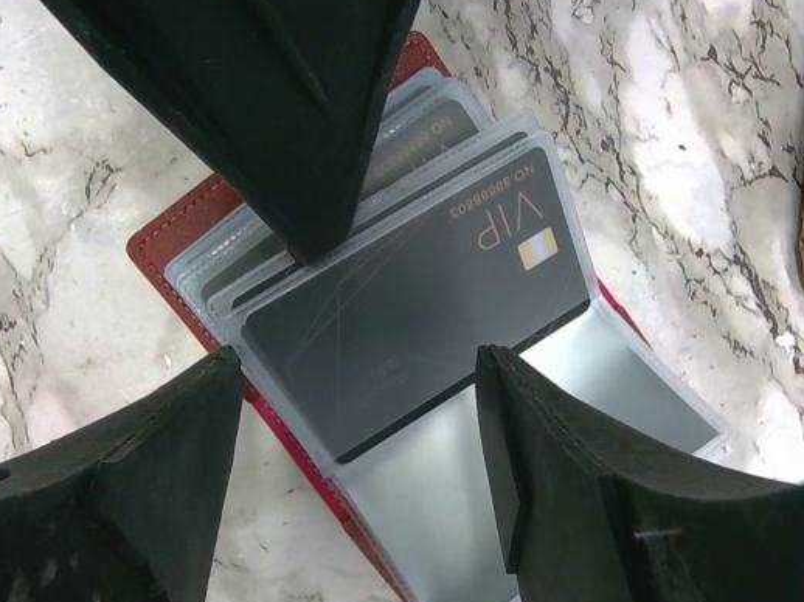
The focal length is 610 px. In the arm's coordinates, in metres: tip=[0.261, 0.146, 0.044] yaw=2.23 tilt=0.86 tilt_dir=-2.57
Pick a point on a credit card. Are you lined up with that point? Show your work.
Credit card: pixel (371, 340)
Spot straight below the gripper: (363, 359)
Offset right in the image ≈ 0.002 m
Offset up in the image ≈ 0.005 m
Image right, in the arm's axes = (cos(yaw), sin(yaw)) = (cos(2.23), sin(2.23)) = (-0.612, 0.790)
Image up, in the arm's axes = (-sin(yaw), cos(yaw)) = (-0.790, -0.612)
Move = offset right × image right + offset up × image up = 0.002 × (-0.612, 0.790) + 0.005 × (-0.790, -0.612) = (-0.005, -0.001) m
Target = tip + move = (0.261, 0.146) + (-0.005, -0.001) = (0.256, 0.145) m
Distance to move = √((-0.005)² + (-0.001)²) = 0.005 m
Lined up (within 0.02 m)? 0.005 < 0.02, so yes
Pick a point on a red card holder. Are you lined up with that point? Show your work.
Red card holder: pixel (185, 222)
Spot straight below the gripper: (363, 359)
Offset right in the image ≈ -0.049 m
Offset up in the image ≈ 0.037 m
Image right, in the arm's axes = (cos(yaw), sin(yaw)) = (cos(2.23), sin(2.23)) = (-0.612, 0.790)
Image up, in the arm's axes = (-sin(yaw), cos(yaw)) = (-0.790, -0.612)
Move = offset right × image right + offset up × image up = -0.049 × (-0.612, 0.790) + 0.037 × (-0.790, -0.612) = (0.001, -0.061) m
Target = tip + move = (0.261, 0.146) + (0.001, -0.061) = (0.262, 0.085) m
Distance to move = √(0.001² + (-0.061)²) = 0.061 m
Lined up (within 0.02 m)? 0.061 ≥ 0.02, so no
